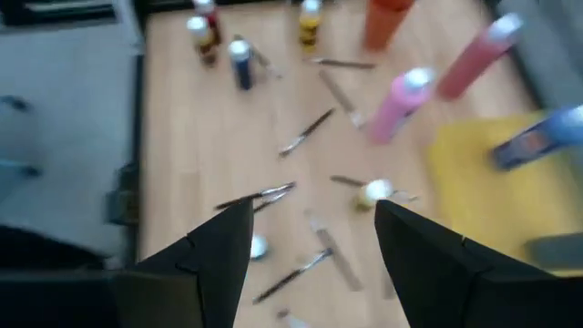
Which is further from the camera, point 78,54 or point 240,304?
point 78,54

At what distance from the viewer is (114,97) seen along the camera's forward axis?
4.964 feet

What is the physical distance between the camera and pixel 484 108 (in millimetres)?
551

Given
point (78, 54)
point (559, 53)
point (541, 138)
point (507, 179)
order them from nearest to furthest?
point (541, 138), point (507, 179), point (559, 53), point (78, 54)

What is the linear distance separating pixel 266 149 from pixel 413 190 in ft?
0.85

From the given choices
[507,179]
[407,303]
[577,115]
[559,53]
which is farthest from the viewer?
[559,53]

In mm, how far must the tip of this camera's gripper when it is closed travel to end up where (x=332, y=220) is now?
383

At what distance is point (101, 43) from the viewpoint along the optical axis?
5.335ft

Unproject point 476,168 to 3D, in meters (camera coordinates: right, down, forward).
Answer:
(0.325, 0.011, 0.511)

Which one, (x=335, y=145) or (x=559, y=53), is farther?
(x=559, y=53)

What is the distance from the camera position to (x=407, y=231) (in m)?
0.08

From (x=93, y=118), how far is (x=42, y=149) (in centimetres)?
26.8

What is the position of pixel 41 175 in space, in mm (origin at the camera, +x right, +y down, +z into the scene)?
(-1163, 63, 1369)

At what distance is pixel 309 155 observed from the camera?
51.8 centimetres

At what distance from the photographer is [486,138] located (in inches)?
20.85

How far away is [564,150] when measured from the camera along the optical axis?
1.694 feet

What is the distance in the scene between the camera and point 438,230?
79 mm

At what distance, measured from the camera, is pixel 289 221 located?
0.48 metres

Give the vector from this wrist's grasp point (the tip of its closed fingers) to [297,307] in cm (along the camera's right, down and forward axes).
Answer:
(0.0, 19.7, 32.7)

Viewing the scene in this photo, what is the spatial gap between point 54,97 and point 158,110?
4.552 ft

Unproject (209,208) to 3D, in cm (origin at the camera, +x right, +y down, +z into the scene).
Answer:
(-13.2, 7.6, 48.6)

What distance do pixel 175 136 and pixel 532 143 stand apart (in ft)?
1.86

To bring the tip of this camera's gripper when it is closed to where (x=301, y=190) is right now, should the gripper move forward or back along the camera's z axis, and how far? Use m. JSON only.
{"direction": "forward", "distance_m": 0.387}

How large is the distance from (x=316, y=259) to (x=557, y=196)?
1.379 ft

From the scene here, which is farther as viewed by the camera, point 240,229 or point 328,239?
point 328,239

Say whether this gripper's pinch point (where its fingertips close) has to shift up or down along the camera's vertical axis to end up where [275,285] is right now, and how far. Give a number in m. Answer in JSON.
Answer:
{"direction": "down", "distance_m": 0.169}

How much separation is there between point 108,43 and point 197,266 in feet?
6.47
